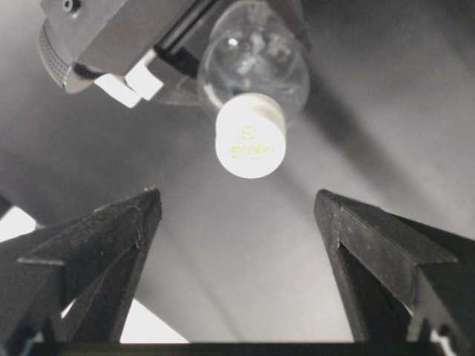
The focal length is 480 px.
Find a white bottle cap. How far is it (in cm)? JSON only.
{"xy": [250, 137], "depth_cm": 19.8}
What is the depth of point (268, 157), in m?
0.201
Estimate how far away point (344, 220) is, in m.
0.126
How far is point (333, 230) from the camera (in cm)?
13.7
